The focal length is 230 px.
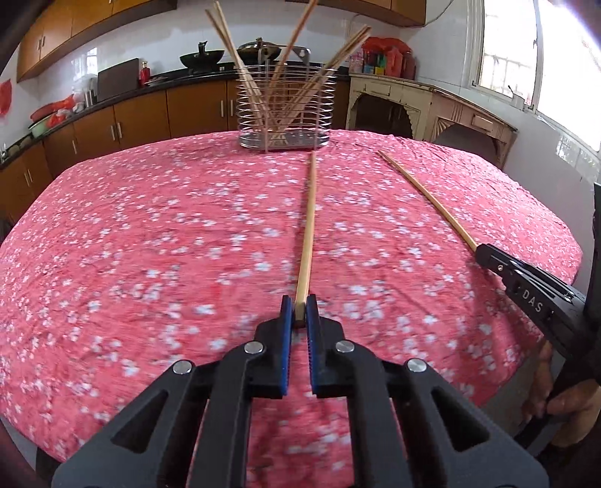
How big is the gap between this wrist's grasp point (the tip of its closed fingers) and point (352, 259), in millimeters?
53

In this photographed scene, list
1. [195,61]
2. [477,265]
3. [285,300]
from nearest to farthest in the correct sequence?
1. [285,300]
2. [477,265]
3. [195,61]

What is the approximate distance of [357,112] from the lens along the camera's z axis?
126.8 centimetres

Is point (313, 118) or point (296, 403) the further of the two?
point (313, 118)

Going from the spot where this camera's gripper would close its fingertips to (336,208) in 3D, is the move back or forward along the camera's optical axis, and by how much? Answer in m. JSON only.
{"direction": "forward", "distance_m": 0.078}

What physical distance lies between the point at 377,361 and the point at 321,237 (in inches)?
4.59

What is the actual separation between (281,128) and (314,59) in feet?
5.855

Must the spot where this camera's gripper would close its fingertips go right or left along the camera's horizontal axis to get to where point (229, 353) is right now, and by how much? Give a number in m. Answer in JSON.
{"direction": "left", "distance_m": 0.025}

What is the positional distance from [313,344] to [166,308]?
0.297 ft

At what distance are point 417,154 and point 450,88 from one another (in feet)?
4.916

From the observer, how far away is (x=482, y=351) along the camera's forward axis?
104mm

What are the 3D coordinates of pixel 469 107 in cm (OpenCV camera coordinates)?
(71.2, -57.4, 64.6)

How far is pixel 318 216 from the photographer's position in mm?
197

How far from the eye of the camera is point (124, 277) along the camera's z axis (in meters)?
0.128

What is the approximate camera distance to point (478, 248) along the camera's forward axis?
0.548ft

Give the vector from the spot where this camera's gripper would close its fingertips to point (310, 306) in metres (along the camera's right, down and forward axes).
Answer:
(0.005, -0.005, -0.021)

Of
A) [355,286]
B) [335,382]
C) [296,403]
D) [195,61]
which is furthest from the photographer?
[195,61]

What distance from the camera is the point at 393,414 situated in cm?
4.5

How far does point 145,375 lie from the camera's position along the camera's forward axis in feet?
0.276

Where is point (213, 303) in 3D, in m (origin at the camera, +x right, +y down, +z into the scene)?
(-0.050, 0.034, 0.124)

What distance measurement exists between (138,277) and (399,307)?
17.3 cm

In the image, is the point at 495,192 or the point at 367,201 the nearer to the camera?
the point at 367,201

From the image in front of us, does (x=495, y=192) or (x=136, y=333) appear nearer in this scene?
(x=136, y=333)

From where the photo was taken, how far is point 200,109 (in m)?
1.091

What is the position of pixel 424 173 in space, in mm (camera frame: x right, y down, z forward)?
(193, -109, 312)

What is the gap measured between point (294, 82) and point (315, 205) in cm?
19.6

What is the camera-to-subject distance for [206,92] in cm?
103.4
